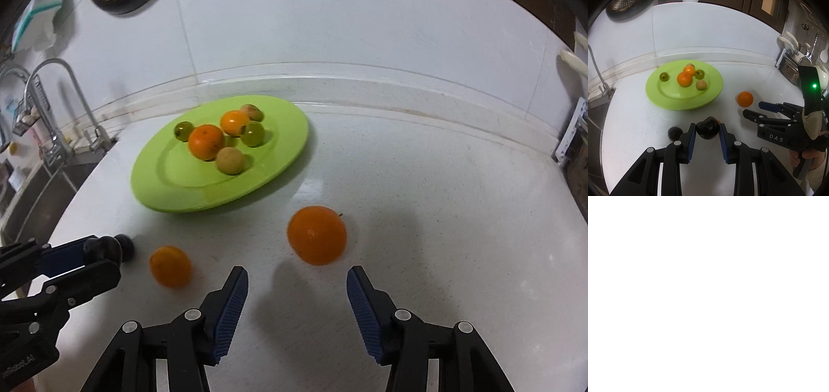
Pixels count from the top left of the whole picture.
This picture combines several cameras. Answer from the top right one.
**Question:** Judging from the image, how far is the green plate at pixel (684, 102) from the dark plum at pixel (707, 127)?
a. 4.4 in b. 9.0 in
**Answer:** a

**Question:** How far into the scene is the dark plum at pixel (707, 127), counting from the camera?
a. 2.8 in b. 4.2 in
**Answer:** b

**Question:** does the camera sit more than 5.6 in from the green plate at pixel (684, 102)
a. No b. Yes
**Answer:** b

